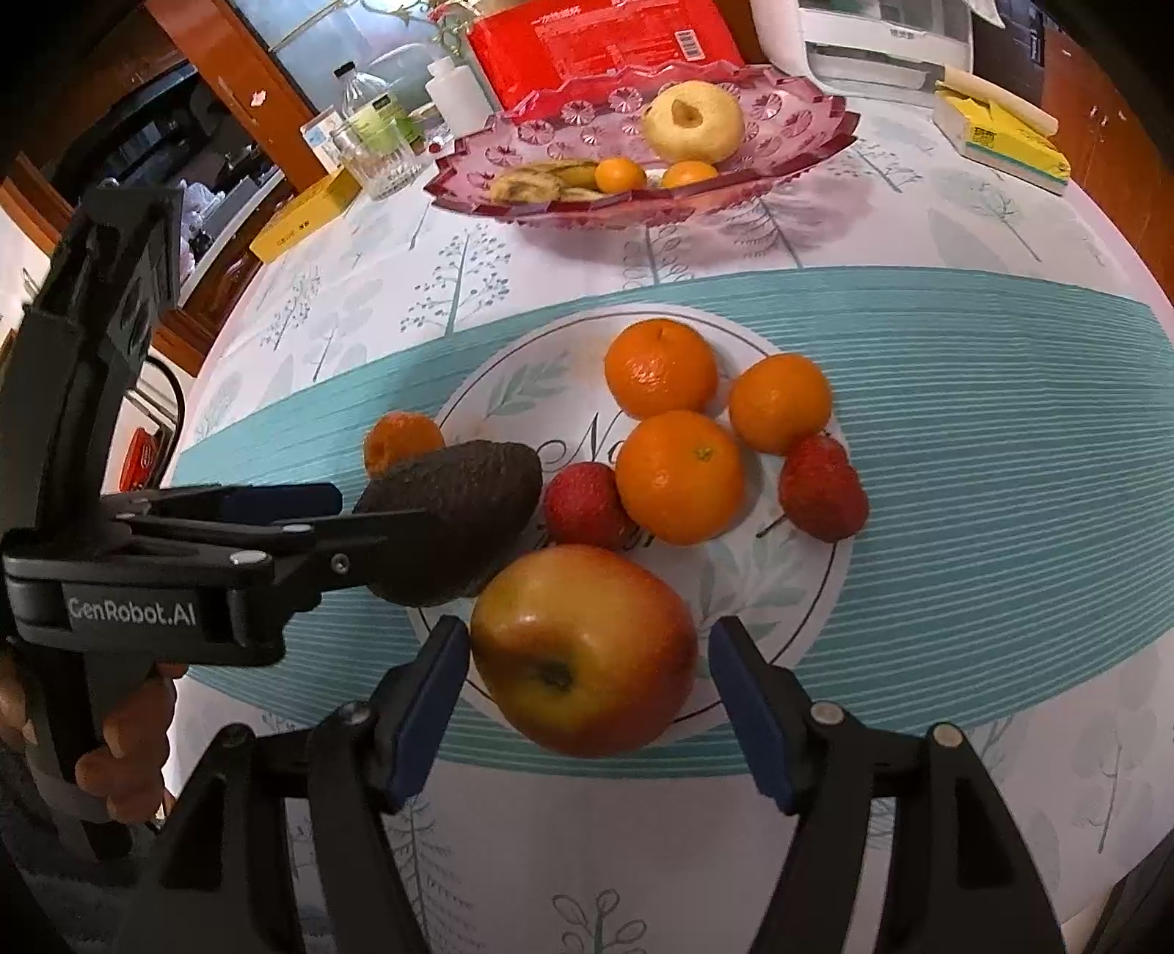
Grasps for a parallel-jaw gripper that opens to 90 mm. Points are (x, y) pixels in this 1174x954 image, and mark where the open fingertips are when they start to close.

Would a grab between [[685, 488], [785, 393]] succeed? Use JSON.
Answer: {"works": false, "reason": "finger_hits_object"}

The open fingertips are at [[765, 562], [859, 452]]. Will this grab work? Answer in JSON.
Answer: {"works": true}

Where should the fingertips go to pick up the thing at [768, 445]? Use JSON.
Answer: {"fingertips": [[717, 404], [872, 540]]}

